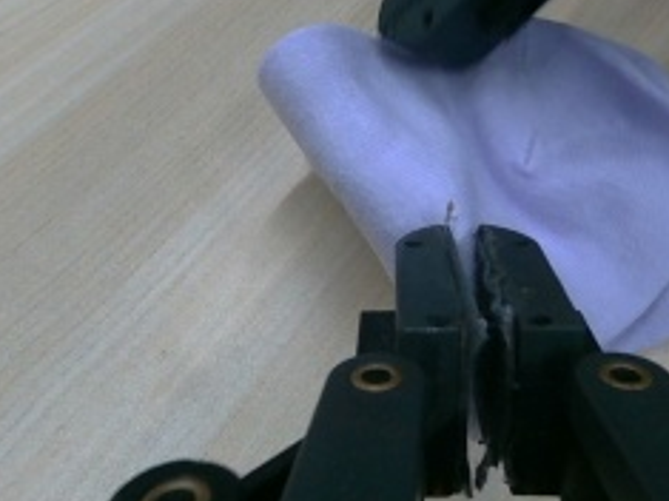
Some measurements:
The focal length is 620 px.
how far past pixel (240, 288) is pixel (232, 72), depth-wise
I need it in centimeters. 3.0
How far does pixel (21, 206) sit from pixel (232, 72)? I need it in centimeters. 6.1
What depth would a depth sensor at the camera report for pixel (58, 325)? I need it in centimeters. 13.5
Now determine: pixel (431, 183) or pixel (21, 206), which is farther from the camera? pixel (21, 206)
What's the depth of pixel (234, 283) in this frame? I need it in centimeters. 14.1
Tell me the distance from the viewpoint to pixel (212, 175). I need it in centimeters. 15.4
